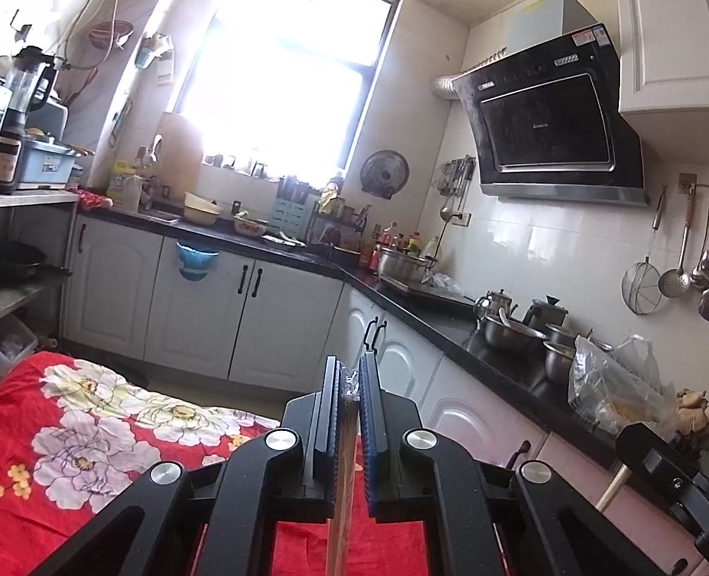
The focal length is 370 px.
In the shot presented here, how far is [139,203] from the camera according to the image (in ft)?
5.283

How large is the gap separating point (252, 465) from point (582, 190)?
1.387m

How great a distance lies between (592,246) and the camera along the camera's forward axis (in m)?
1.108

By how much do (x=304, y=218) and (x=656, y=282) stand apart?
1784 mm

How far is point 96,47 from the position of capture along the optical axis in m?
1.157

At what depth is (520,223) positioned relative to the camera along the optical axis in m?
1.492

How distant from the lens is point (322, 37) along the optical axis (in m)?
2.000

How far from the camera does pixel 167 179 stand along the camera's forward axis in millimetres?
1768

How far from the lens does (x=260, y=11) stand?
183.4 centimetres

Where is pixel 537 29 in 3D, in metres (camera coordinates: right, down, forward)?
(0.735, -1.016, 1.056)

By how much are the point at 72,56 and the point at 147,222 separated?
0.983 metres

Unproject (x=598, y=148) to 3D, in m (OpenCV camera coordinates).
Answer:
(0.822, -0.462, 0.970)

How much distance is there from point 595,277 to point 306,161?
169.9 centimetres

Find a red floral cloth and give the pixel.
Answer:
(46, 469)

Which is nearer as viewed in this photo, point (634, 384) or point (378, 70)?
point (634, 384)

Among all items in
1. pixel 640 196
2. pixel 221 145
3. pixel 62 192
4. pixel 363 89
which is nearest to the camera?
pixel 640 196

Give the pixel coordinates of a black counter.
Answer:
[464,321]

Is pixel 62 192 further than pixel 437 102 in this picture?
No

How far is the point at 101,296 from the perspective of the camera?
133.7cm
